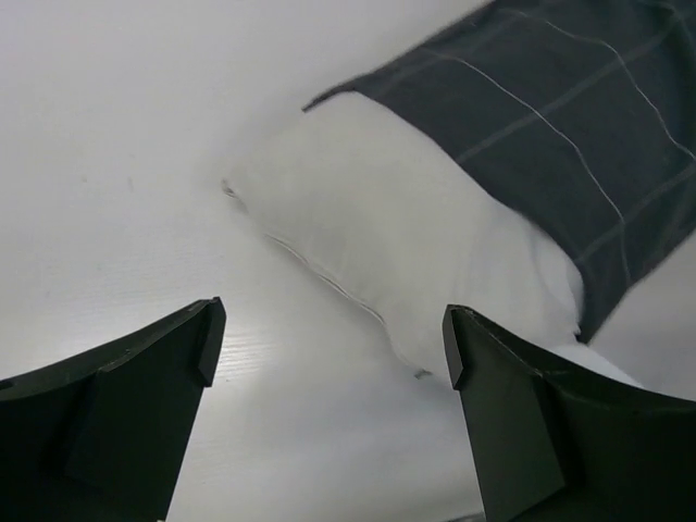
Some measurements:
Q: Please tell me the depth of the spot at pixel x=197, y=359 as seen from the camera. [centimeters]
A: It's about 13.3 cm away.
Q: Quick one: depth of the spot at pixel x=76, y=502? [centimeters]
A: It's 7.8 cm away.
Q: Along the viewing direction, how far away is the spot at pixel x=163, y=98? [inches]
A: 18.7 in.
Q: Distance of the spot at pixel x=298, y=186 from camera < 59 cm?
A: Yes
